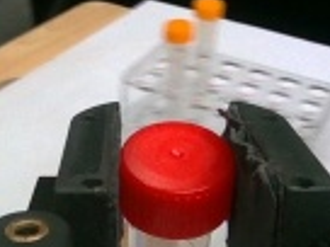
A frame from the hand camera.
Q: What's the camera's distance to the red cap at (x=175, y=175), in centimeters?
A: about 8.8 cm
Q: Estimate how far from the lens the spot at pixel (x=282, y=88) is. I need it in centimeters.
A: about 41.4 cm
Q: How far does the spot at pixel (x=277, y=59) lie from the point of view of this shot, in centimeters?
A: about 59.0 cm
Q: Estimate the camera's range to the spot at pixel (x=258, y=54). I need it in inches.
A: about 23.5 in
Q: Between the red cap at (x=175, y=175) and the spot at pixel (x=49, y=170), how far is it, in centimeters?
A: about 35.2 cm
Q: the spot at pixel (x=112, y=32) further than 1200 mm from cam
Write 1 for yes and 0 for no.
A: 0
